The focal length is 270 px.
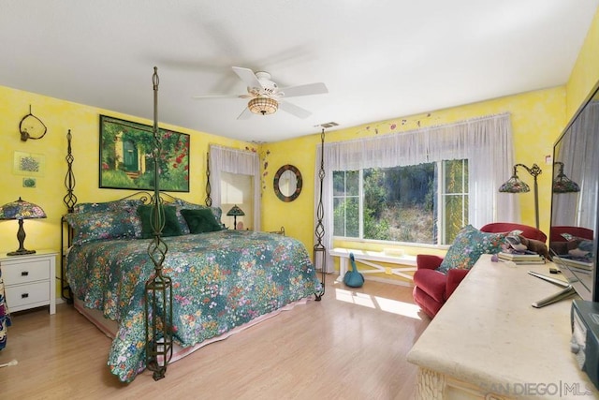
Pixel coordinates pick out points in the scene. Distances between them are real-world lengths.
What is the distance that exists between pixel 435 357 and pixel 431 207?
3620 millimetres

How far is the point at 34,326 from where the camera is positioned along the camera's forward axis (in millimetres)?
2637

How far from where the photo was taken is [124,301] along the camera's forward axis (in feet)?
6.51

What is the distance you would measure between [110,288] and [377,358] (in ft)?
7.13

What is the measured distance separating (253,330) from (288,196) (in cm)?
309

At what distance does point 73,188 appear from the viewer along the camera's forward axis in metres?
3.44

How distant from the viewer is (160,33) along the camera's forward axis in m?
2.05

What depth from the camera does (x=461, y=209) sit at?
3.63 m

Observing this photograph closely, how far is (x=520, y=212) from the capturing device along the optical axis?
3.16 m

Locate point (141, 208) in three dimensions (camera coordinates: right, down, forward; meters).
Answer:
(-2.03, 0.11, 3.52)

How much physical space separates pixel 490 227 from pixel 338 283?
2123 millimetres

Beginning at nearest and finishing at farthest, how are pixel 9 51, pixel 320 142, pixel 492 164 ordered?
1. pixel 9 51
2. pixel 492 164
3. pixel 320 142

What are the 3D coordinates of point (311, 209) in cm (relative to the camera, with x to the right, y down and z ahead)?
(22, 17, 505)

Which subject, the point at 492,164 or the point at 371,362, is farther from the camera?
the point at 492,164

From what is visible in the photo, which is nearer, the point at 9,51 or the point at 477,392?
the point at 477,392

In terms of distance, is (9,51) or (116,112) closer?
(9,51)

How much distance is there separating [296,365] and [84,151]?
364cm

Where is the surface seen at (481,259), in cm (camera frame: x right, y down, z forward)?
(129, 42, 193)

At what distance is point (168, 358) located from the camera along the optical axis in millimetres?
2039

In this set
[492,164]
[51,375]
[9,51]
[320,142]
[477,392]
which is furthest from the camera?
[320,142]

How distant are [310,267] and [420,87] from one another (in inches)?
93.9

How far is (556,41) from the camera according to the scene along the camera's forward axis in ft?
7.07

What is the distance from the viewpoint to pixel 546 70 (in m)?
2.62
